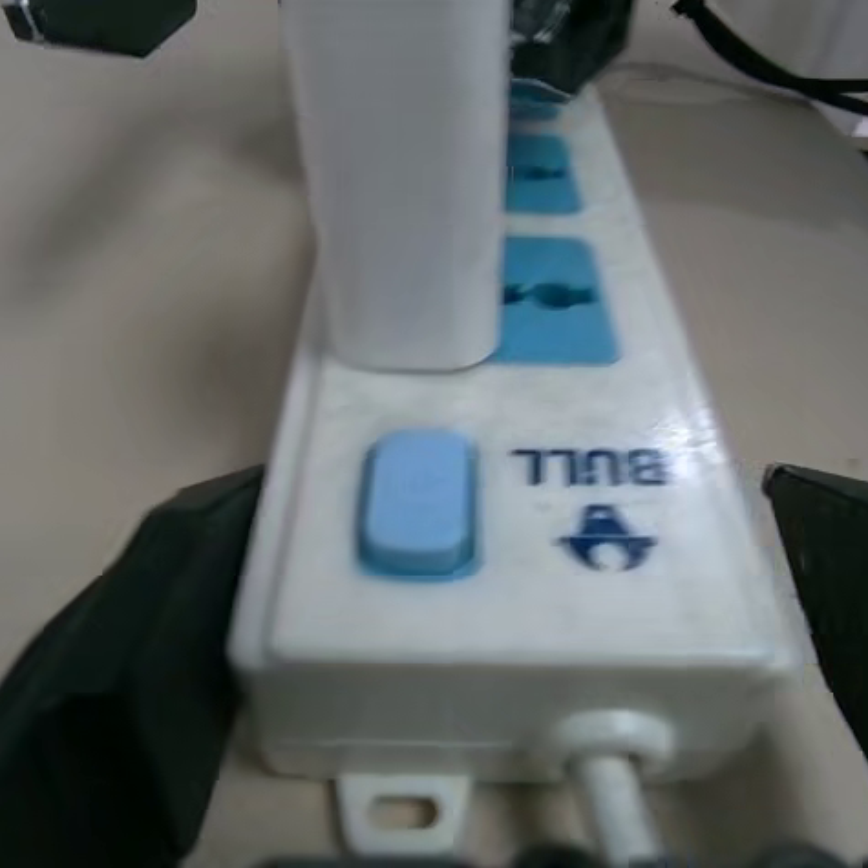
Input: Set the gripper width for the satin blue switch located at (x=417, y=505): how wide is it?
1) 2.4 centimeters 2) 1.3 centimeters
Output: 2
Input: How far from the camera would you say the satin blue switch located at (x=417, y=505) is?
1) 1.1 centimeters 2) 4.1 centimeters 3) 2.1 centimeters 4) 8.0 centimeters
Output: 4
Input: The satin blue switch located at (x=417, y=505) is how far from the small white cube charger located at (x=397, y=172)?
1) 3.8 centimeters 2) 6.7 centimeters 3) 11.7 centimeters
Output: 1
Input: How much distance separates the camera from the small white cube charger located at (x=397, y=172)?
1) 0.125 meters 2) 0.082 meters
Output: 2
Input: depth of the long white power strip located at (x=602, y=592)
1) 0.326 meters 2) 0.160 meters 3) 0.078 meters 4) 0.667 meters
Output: 3
